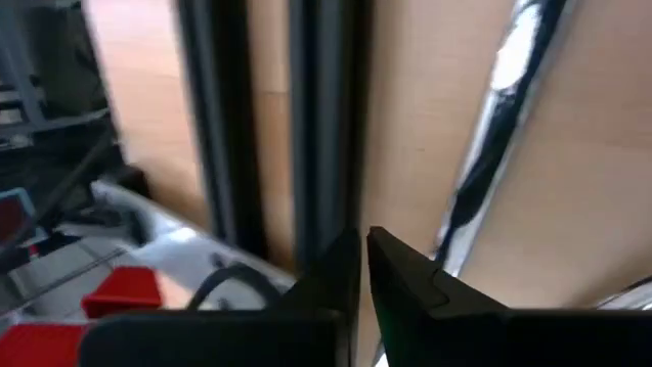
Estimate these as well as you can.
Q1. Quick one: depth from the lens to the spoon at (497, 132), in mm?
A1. 94 mm

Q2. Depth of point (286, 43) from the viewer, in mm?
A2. 125 mm

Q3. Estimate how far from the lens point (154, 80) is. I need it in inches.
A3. 6.9 in

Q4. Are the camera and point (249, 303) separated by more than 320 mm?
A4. No

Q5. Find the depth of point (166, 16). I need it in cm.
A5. 15.4 cm

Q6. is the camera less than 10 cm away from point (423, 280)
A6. Yes

